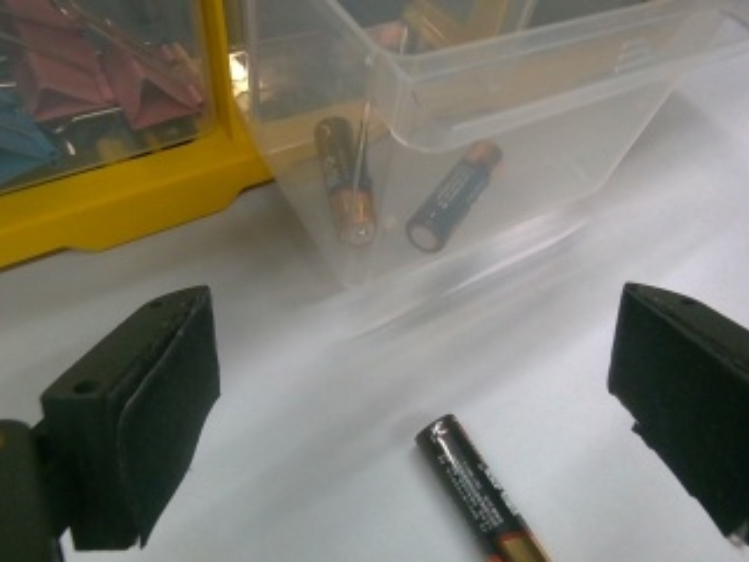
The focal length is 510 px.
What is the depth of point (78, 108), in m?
0.16
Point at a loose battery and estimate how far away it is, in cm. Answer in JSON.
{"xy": [478, 490], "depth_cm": 13.8}
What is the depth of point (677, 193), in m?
0.24
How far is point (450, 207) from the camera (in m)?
0.15
